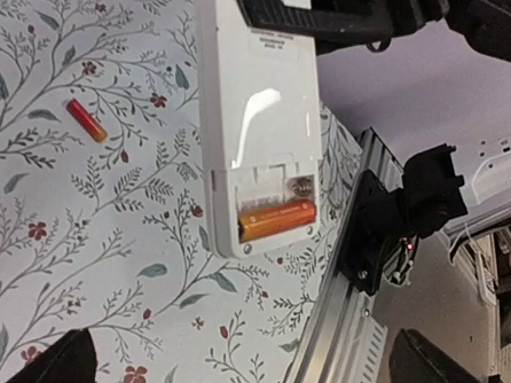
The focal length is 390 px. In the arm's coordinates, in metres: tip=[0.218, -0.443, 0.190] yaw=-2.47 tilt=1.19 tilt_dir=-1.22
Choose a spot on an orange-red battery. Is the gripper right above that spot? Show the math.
Orange-red battery: pixel (269, 221)
Going straight down, the gripper lands at: (65, 371)
Gap right in the image ≈ 0.024 m
Gap up in the image ≈ 0.054 m
Image right, in the arm's axes = (cos(yaw), sin(yaw)) = (cos(-2.47), sin(-2.47)) = (-0.783, -0.622)
Image up, in the arm's axes = (-sin(yaw), cos(yaw)) = (0.622, -0.783)
Move = gap right * image right + gap up * image up = 0.024 * (-0.783, -0.622) + 0.054 * (0.622, -0.783) = (0.015, -0.057) m
Goal = tip + move = (0.218, -0.443) + (0.015, -0.057) = (0.233, -0.500) m
Length of the move = sqrt(0.015^2 + (-0.057)^2) = 0.059 m
Lined up (within 0.02 m)? 0.059 >= 0.02, so no
